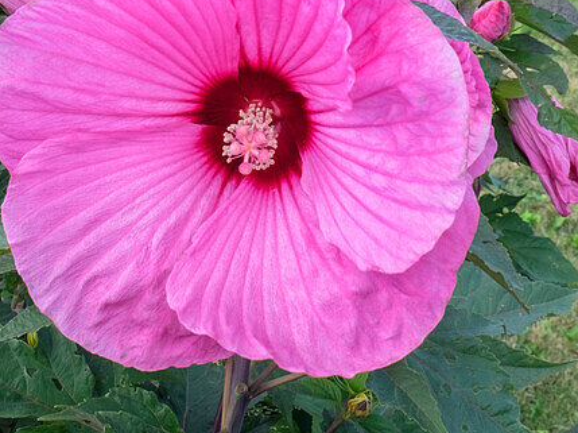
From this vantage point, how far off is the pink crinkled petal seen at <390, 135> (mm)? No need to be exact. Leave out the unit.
513
